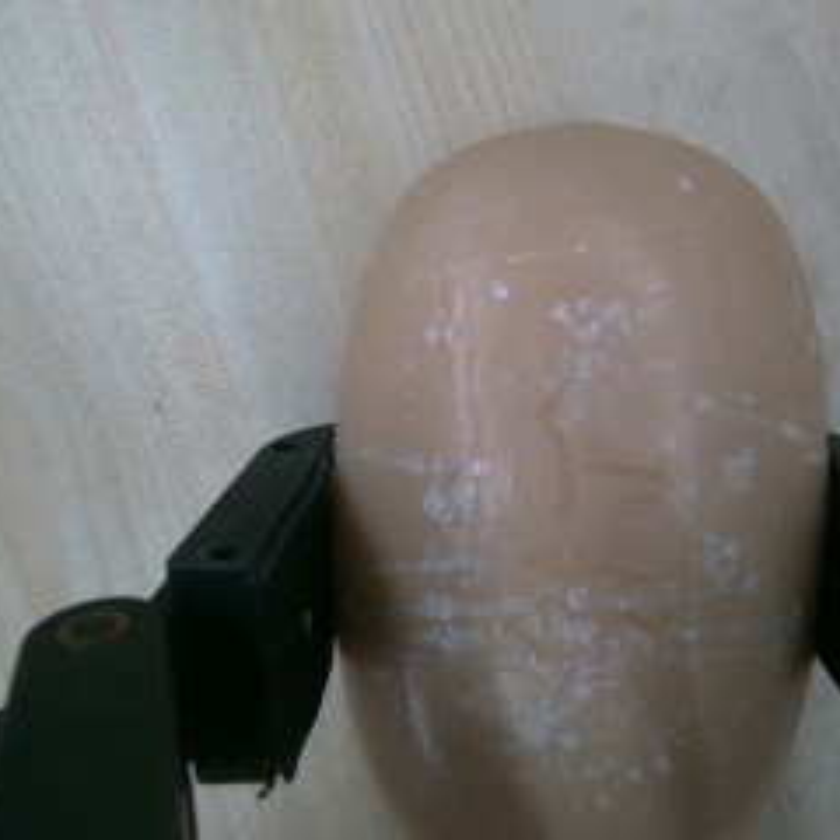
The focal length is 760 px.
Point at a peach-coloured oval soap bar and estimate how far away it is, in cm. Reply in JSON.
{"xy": [582, 446], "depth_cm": 7.0}
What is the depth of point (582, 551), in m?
0.069
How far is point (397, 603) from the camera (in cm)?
7.4
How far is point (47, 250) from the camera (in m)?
0.110
